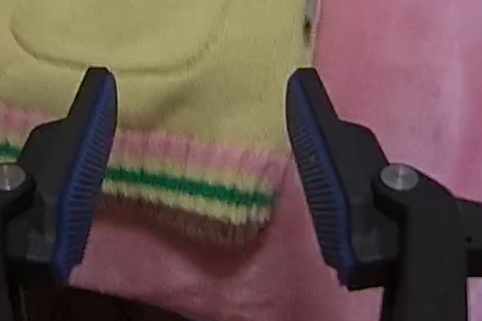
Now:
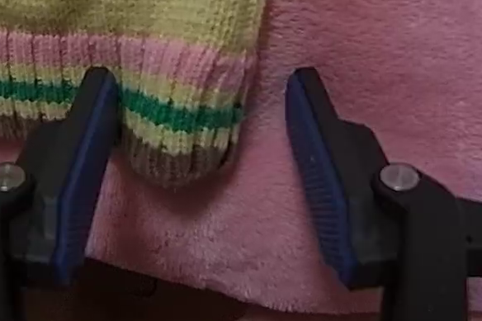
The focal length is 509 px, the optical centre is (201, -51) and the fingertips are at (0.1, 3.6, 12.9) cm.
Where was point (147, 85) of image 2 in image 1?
[213, 175]
